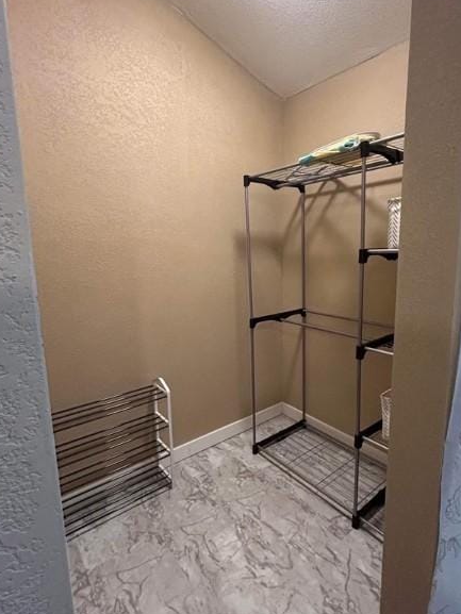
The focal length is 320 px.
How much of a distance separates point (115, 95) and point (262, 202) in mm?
909

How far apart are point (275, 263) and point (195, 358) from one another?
2.58 ft

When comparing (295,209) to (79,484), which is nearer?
(79,484)

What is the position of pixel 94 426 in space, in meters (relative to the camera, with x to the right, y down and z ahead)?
(-0.62, 0.55, 1.58)

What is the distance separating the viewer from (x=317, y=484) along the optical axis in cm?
161

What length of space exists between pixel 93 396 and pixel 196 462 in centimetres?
69

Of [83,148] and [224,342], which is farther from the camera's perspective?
[224,342]

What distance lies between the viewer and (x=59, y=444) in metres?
1.48

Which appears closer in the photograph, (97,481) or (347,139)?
(347,139)

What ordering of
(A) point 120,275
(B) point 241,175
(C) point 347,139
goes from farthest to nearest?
1. (B) point 241,175
2. (A) point 120,275
3. (C) point 347,139

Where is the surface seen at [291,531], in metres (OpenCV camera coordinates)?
(0.26, 0.94, 1.38)

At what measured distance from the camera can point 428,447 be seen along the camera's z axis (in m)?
0.60

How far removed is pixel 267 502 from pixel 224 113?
1.97m

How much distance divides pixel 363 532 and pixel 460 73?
1.59 m

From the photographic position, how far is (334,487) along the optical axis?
1588 mm

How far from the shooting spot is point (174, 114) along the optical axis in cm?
157

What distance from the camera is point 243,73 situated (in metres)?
1.74

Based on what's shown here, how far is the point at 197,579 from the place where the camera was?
1.23m

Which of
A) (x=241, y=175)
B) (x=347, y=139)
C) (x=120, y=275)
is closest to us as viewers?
(x=347, y=139)

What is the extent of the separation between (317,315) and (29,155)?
158 centimetres

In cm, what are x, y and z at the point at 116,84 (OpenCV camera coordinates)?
(-48, -96, 141)

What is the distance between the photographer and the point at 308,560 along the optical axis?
1250 millimetres

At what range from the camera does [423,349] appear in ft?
1.92
